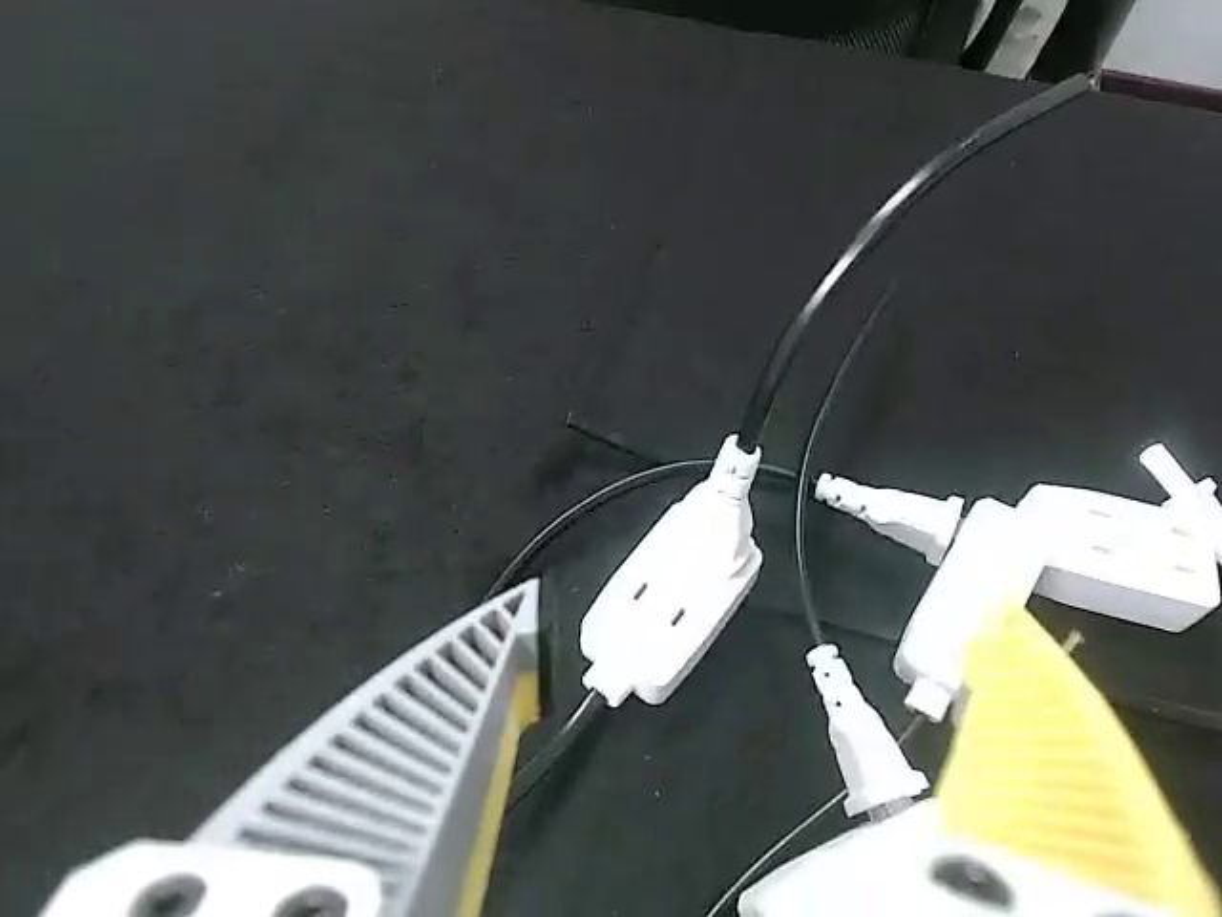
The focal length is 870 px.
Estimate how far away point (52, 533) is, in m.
0.258
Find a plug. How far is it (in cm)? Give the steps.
Location: (663, 606)
Edge pixels: (597, 690), (747, 502)
Size in pixels = sqrt((747 - 597)^2 + (690 - 502)^2) = 241 px
Actual size ≈ 6.2 cm
Depth = focal length * actual size / size in pixels = 870 * 6.2 / 241 = 22.4 cm
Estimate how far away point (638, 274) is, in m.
0.316
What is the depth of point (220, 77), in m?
0.373
